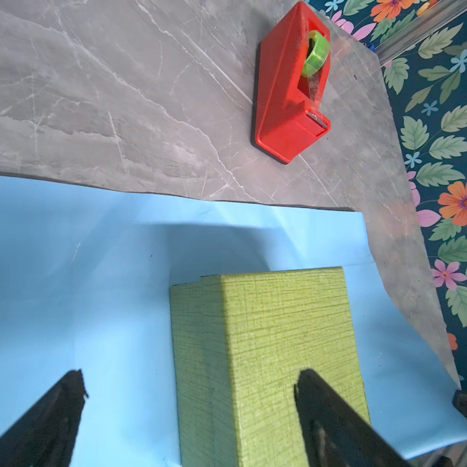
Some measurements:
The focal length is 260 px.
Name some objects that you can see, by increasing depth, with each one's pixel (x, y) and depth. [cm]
green box: [242, 343]; 15.3 cm
red tape dispenser: [293, 68]; 28.0 cm
green tape roll: [318, 52]; 28.3 cm

